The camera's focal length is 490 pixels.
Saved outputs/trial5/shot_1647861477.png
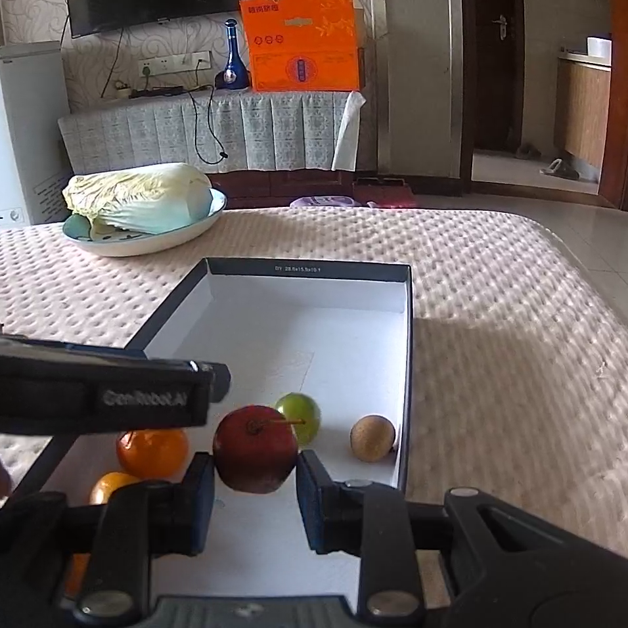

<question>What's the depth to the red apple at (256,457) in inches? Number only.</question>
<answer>5.3</answer>
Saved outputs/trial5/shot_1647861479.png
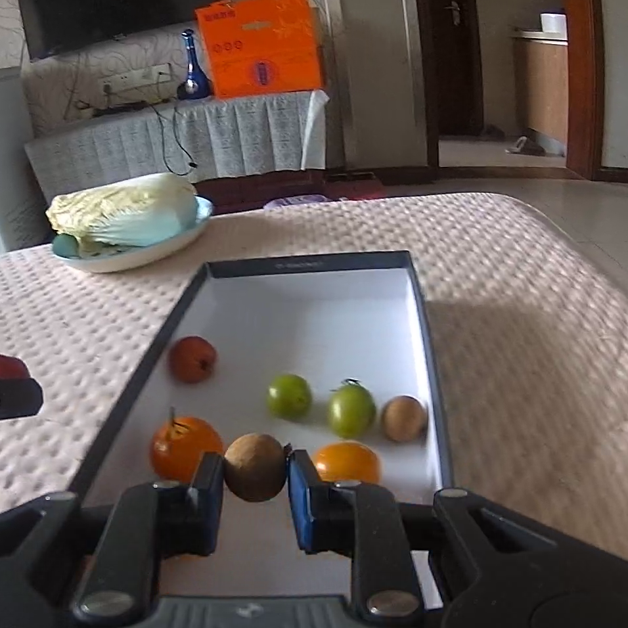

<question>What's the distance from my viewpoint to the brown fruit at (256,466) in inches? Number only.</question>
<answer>4.9</answer>
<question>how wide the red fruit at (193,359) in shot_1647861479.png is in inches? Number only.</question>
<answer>1.3</answer>
